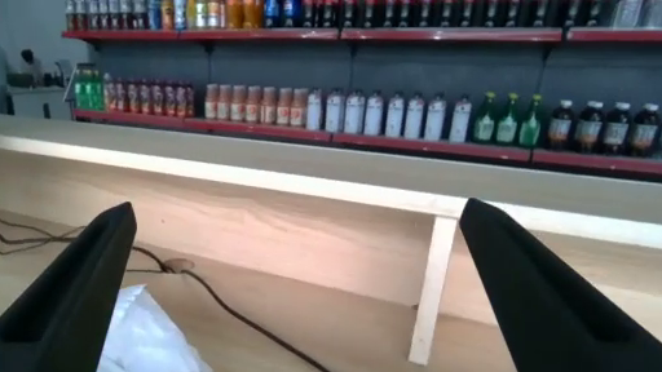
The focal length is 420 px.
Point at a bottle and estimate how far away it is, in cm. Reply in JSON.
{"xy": [617, 120], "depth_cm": 136.2}
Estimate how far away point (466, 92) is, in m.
1.69
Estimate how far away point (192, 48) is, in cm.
206.4
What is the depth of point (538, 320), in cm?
8.9
